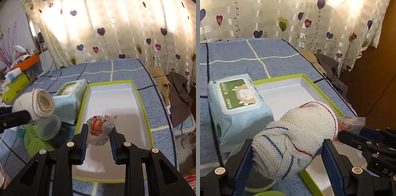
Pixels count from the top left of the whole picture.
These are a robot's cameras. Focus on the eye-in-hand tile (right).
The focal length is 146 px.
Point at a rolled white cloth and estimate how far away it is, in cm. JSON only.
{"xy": [299, 138], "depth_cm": 10.3}
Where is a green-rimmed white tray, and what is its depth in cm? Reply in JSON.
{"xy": [304, 81], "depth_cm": 39.2}
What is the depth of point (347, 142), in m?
0.174
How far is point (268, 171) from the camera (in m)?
0.094
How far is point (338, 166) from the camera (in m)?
0.080
